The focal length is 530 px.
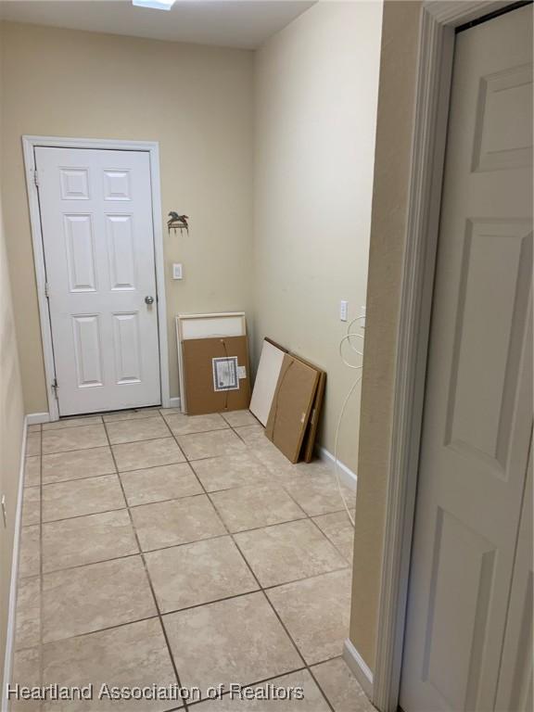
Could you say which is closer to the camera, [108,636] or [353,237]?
[108,636]

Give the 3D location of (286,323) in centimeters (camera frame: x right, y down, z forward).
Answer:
(15, -24, 391)

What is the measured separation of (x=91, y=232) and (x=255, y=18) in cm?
186

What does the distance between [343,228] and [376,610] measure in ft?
6.67

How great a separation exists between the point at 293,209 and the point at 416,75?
2387mm

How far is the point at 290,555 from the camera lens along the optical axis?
99.3 inches

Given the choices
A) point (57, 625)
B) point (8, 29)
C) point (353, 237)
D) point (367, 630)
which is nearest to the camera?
point (367, 630)

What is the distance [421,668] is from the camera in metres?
1.59

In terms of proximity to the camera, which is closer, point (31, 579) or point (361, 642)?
point (361, 642)

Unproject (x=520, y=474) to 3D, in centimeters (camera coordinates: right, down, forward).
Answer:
(57, 27, 118)

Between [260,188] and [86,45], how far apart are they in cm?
155

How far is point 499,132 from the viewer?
1.16 m

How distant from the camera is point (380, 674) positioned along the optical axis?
5.57 ft

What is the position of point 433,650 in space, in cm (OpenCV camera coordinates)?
(48, 86, 153)

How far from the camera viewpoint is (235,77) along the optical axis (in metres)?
4.07

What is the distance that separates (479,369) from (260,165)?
3301 mm

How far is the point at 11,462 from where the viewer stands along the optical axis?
2662 mm

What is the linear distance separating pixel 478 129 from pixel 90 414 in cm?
379

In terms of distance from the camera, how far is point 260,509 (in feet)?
9.61

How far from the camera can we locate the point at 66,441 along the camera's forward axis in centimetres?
382

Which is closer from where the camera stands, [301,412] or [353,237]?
[353,237]

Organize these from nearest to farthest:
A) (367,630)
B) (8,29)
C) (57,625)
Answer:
(367,630)
(57,625)
(8,29)

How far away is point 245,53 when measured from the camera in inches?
159
